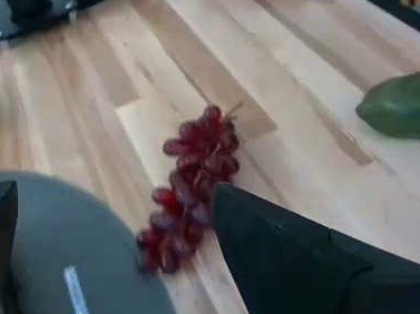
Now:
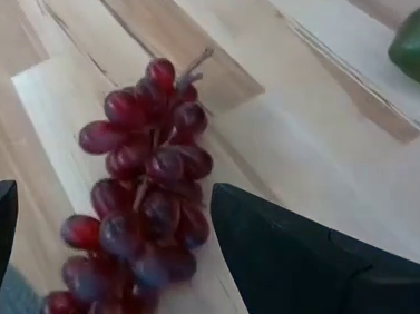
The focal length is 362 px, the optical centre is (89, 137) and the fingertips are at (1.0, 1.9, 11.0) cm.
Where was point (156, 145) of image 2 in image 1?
[207, 154]
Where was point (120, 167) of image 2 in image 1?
[186, 164]
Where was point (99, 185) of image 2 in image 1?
[173, 172]
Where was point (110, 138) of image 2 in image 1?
[181, 148]
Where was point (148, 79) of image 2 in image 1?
[205, 117]
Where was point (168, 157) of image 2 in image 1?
[214, 161]
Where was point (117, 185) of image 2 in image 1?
[184, 173]
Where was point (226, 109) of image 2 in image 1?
[252, 138]
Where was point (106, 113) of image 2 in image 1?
[180, 133]
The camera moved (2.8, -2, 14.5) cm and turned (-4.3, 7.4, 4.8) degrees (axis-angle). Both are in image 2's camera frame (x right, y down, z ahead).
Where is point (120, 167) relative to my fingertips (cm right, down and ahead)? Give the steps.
In image 1: (186, 164)
Lens distortion: small
Corrected for the turn = (186, 164) rotated by (4.3, -7.4, -4.8) degrees = (138, 130)
Parallax in y = 130 - 167 = -37 px
Pixels from centre = 130 - 137 = -7 px
Depth = (focal length * move down - pixels from centre * move ahead) / parallax = (362 * (-2) - (-7) * 14.5) / (-37) = (-724 - (-101.5)) / (-37) = -622.5 / (-37) = 16.8 cm
Right of the camera = (x - centre x) * depth / focal length = (120 - 89) * 16.8 / 362 = 1.4 cm
Down from the camera = (y - centre y) * depth / focal length = (167 - 137) * 16.8 / 362 = 1.4 cm
Offset = (right, down, depth) - fingertips = (1.4, 1.4, 16.8) - (1.0, 1.9, 11.0) = (0.4, -0.5, 5.8) cm
Between the fingers? no
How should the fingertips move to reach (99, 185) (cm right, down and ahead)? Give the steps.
In image 1: (173, 172)
Lens distortion: small
Corrected for the turn = (173, 172) rotated by (4.3, -7.4, -4.8) degrees = (126, 139)
Parallax in y = 139 - 185 = -46 px
Pixels from centre = 139 - 137 = 2 px
Depth = (focal length * move down - pixels from centre * move ahead) / parallax = (362 * (-2) - 2 * 14.5) / (-46) = (-724 - 29) / (-46) = -753 / (-46) = 16.4 cm
Right of the camera = (x - centre x) * depth / focal length = (99 - 89) * 16.4 / 362 = 0.5 cm
Down from the camera = (y - centre y) * depth / focal length = (185 - 137) * 16.4 / 362 = 2.2 cm
Offset = (right, down, depth) - fingertips = (0.5, 2.2, 16.4) - (1.0, 1.9, 11.0) = (-0.5, 0.3, 5.4) cm
Between the fingers? no
